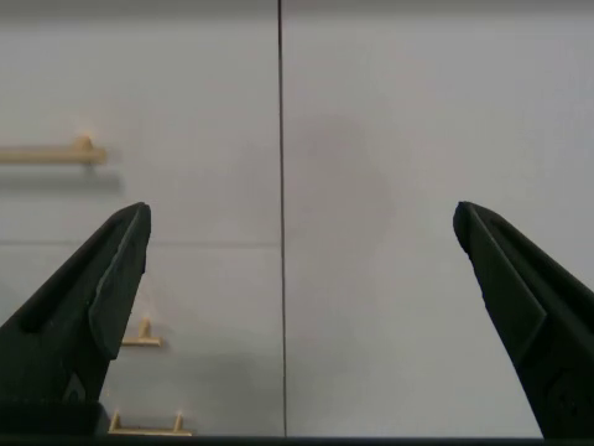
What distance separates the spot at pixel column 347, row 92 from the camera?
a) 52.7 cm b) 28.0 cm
b)
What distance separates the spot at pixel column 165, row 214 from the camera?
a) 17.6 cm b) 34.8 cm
b)
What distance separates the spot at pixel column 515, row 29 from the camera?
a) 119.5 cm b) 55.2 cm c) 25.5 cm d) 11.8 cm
c)
